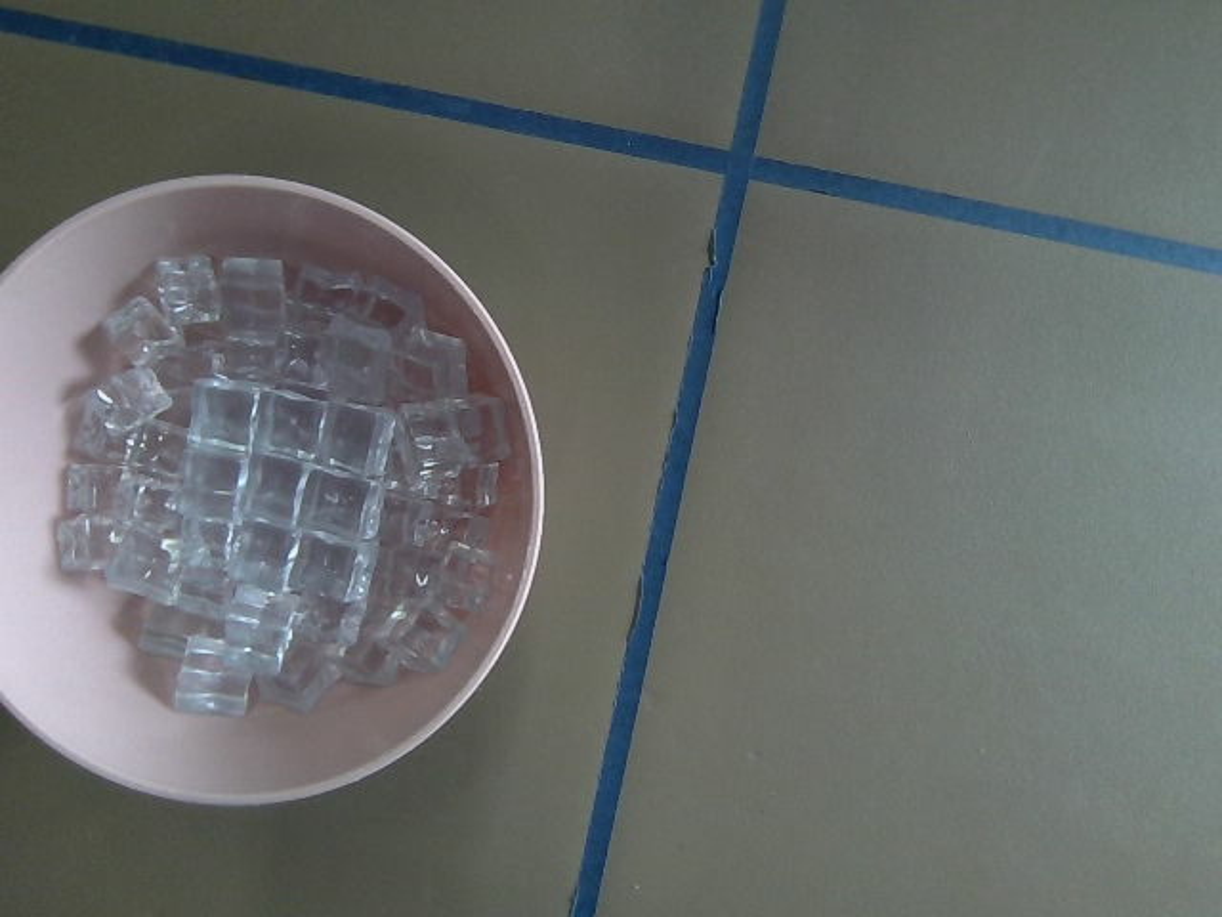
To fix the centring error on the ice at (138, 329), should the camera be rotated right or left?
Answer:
Left
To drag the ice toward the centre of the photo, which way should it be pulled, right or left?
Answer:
Right
